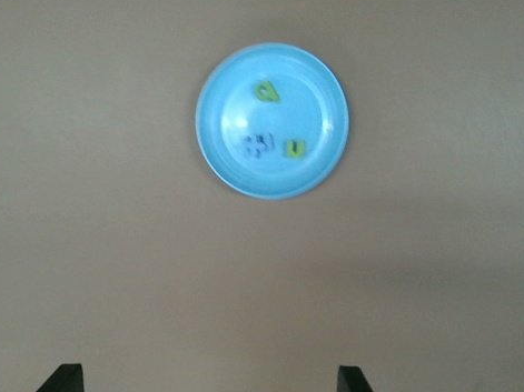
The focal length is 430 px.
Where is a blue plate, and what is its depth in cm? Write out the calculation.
Pixel: (272, 107)
Edge pixels: (272, 43), (272, 198)
Size in pixels = 198 - 43 = 155 px
Real size: about 20.1 cm
Distance = focal length * real size / size in pixels = 430 * 20.1 / 155 = 55.8 cm
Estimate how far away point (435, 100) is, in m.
0.57
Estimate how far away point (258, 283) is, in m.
0.63
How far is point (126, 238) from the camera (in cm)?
63.4
